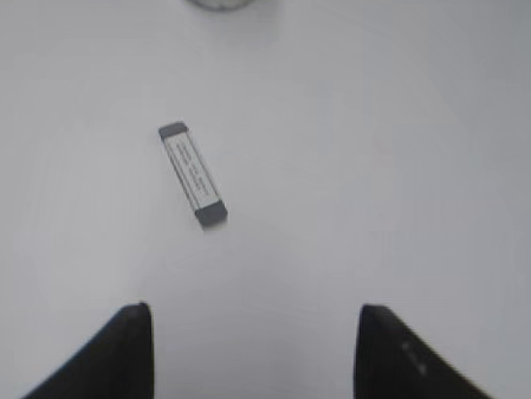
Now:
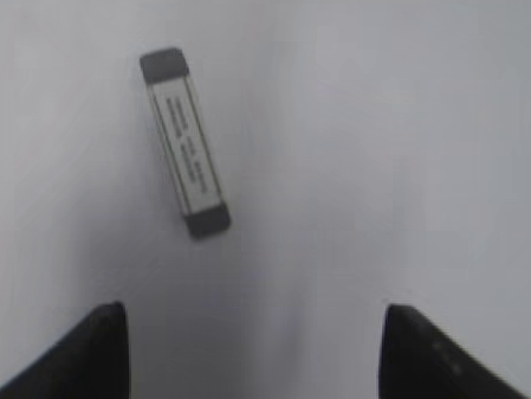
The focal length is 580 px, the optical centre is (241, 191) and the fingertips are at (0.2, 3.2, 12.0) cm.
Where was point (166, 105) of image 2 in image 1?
[176, 148]
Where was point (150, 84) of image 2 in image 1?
[165, 138]
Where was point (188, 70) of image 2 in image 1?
[188, 129]
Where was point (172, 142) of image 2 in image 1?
[182, 168]
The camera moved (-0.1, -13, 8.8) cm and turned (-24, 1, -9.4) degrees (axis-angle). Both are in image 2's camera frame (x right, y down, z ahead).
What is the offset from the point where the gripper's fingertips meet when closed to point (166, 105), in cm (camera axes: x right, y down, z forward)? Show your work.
Same point in image 1: (176, 148)
Lens distortion: small
Without the rotation = (176, 148) rotated by (24, -1, 9.4) degrees = (187, -133)
Disparity in y = -133 − 105 = -238 px
Pixels from centre = -133 − 191 = -324 px
Depth = (focal length × move down − pixels from centre × move ahead) ÷ disparity = (580 × (-13) − (-324) × 8.8) ÷ (-238) = (-7540 − (-2851.2)) ÷ (-238) = -4688.8 ÷ (-238) = 19.7 cm
Right of the camera = (x − centre x) × depth ÷ focal length = (166 − 241) × 19.7 ÷ 580 = -2.5 cm
Down from the camera = (y − centre y) × depth ÷ focal length = (105 − 191) × 19.7 ÷ 580 = -2.9 cm
Offset = (right, down, depth) − fingertips = (-2.5, -2.9, 19.7) − (0.2, 3.2, 12.0) = (-2.7, -6.1, 7.7) cm
Between the fingers? no
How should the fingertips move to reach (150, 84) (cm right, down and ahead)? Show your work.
Same point in image 1: (165, 138)
Lens distortion: small
Without the rotation = (165, 138) rotated by (24, -1, 9.4) degrees = (176, -148)
Disparity in y = -148 − 84 = -232 px
Pixels from centre = -148 − 191 = -339 px
Depth = (focal length × move down − pixels from centre × move ahead) ÷ disparity = (580 × (-13) − (-339) × 8.8) ÷ (-232) = (-7540 − (-2983.2)) ÷ (-232) = -4556.8 ÷ (-232) = 19.6 cm
Right of the camera = (x − centre x) × depth ÷ focal length = (150 − 241) × 19.6 ÷ 580 = -3.1 cm
Down from the camera = (y − centre y) × depth ÷ focal length = (84 − 191) × 19.6 ÷ 580 = -3.6 cm
Offset = (right, down, depth) − fingertips = (-3.1, -3.6, 19.6) − (0.2, 3.2, 12.0) = (-3.3, -6.8, 7.6) cm
Between the fingers? no
